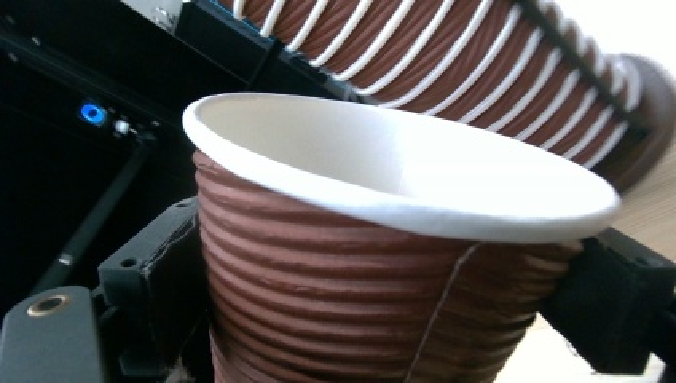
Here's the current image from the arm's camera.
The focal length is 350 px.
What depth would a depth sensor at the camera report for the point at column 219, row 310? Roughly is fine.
The camera sees the point at column 219, row 310 at a depth of 0.07 meters.
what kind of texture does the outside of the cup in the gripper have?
it has a ridged, corrugated texture with raised bands running around it.
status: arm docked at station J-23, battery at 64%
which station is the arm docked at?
the arm is docked at station J-23.
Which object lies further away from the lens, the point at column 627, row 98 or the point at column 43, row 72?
Of the point at column 627, row 98 and the point at column 43, row 72, the more distant from the viewpoint is the point at column 43, row 72.
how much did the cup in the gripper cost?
i can't tell what it cost from a photo.
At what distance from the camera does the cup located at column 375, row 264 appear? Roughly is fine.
Relative to the camera, the cup located at column 375, row 264 sits at a depth of 0.05 meters.
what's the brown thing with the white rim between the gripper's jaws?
it's a paper cup.
